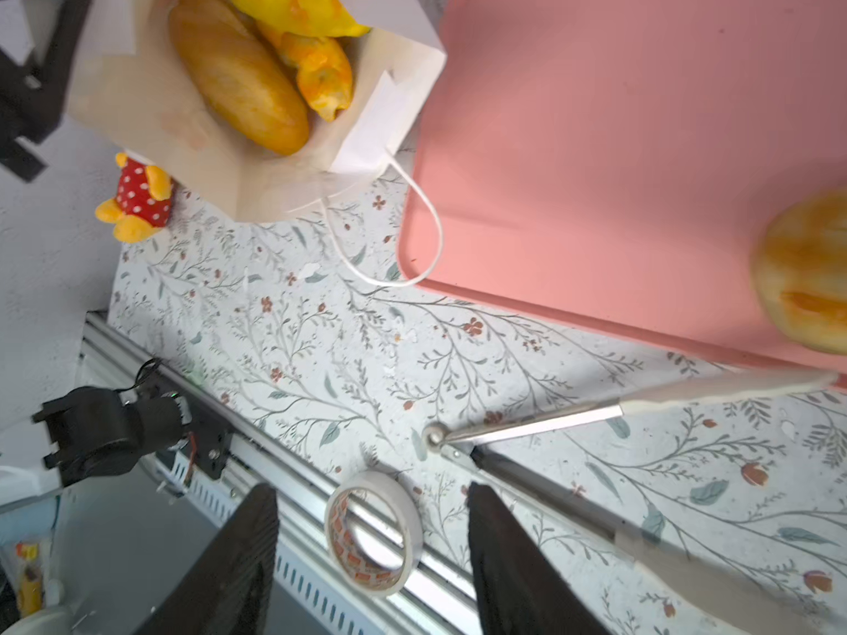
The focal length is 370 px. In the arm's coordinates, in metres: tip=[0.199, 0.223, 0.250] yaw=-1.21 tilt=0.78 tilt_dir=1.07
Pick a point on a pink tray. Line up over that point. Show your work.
Pink tray: at (640, 108)
Where the gripper would land: (530, 388)
Gap right in the picture ≈ 0.081 m
Gap up in the picture ≈ 0.189 m
Picture right, in the arm's axes = (cos(yaw), sin(yaw)) = (cos(-1.21), sin(-1.21)) = (0.353, -0.936)
Picture up, in the arm's axes = (-sin(yaw), cos(yaw)) = (0.936, 0.353)
Move = gap right * picture right + gap up * picture up = 0.081 * (0.353, -0.936) + 0.189 * (0.936, 0.353) = (0.205, -0.009) m
Goal = tip + move = (0.199, 0.223) + (0.205, -0.009) = (0.404, 0.214) m
Length of the move = sqrt(0.205^2 + (-0.009)^2) = 0.205 m
Lined up before moving (within 0.02 m)? 0.205 >= 0.02, so no
